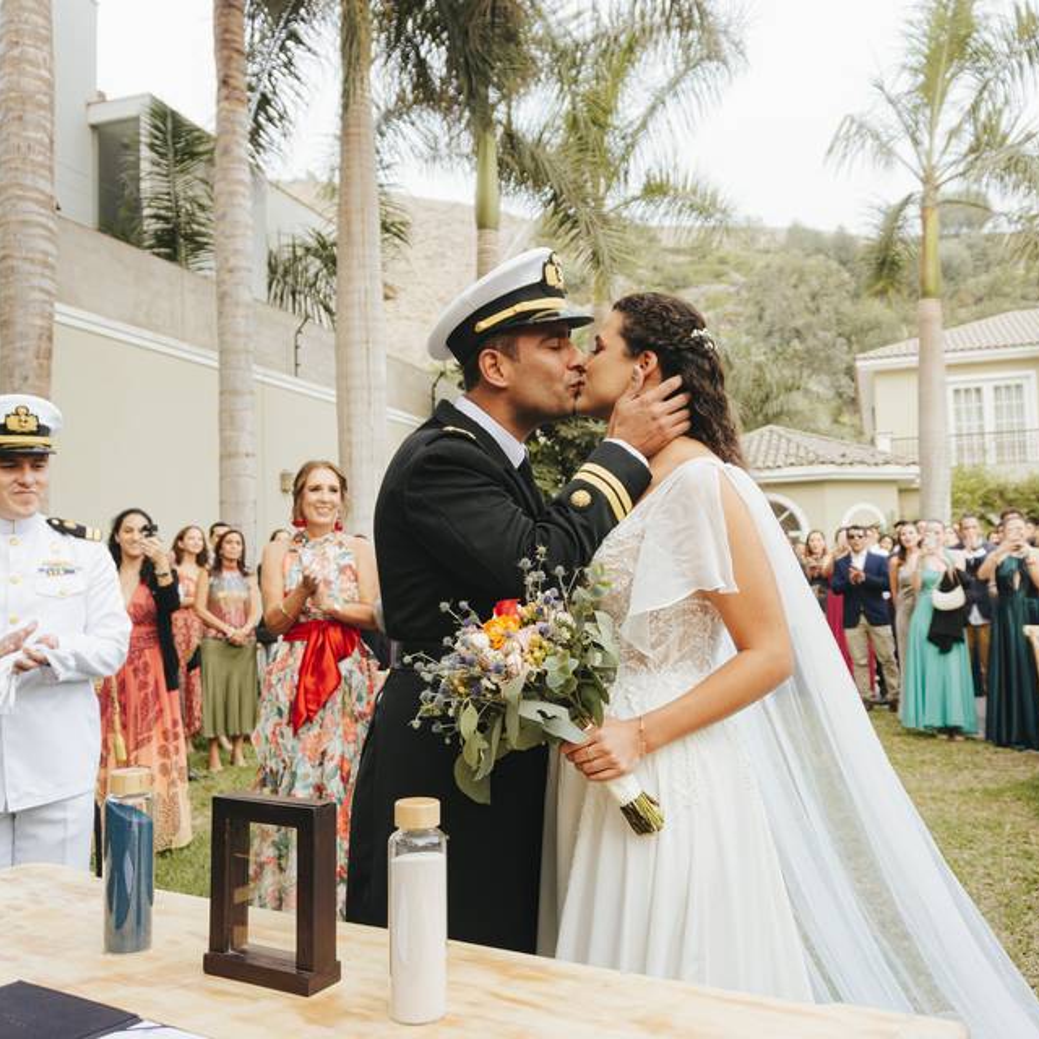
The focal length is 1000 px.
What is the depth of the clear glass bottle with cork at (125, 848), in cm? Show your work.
Opposite edges: (127, 766), (131, 953)
Physical span ≈ 33.4 cm
Span in the image = √((131 − 127)² + (953 − 766)²) = 187 px
Depth = focal length × physical span / span in the image = 1000 × 33.4 / 187 = 178.6 cm
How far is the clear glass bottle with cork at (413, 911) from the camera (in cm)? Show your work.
Opposite edges: (416, 796), (419, 1025)
Physical span ≈ 34.4 cm
Span in the image = √((419 − 416)² + (1025 − 796)²) = 229 px
Depth = focal length × physical span / span in the image = 1000 × 34.4 / 229 = 150.2 cm
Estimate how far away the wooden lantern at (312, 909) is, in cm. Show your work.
Opposite edges: (272, 797), (272, 989)
Physical span ≈ 31.6 cm
Span in the image = 989 − 797 = 192 px
Depth = focal length × physical span / span in the image = 1000 × 31.6 / 192 = 164.6 cm
